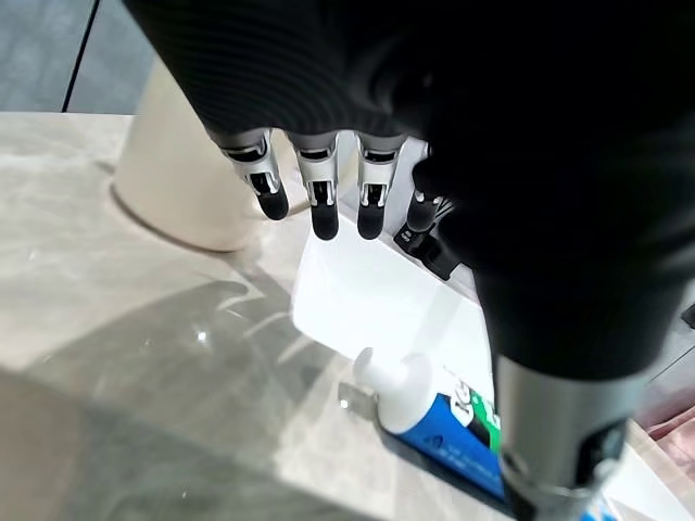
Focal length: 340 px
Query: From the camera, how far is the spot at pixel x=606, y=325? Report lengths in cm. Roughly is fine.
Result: It's about 7 cm away.
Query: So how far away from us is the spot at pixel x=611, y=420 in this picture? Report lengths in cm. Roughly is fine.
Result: Somewhere near 8 cm.
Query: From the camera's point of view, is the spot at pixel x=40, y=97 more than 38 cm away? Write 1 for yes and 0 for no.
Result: 1
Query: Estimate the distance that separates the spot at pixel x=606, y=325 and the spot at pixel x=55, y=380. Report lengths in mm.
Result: approx 183 mm
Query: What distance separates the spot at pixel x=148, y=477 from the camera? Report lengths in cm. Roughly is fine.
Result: Looks like 13 cm.
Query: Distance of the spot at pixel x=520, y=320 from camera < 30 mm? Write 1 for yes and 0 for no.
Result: 0
